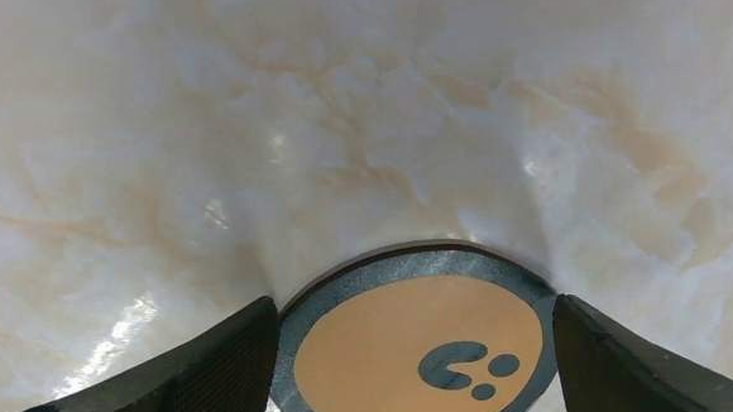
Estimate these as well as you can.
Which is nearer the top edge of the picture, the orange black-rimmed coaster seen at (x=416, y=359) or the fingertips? The fingertips.
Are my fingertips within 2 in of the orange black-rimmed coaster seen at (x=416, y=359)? Yes.
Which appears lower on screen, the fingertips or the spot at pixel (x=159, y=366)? The spot at pixel (x=159, y=366).
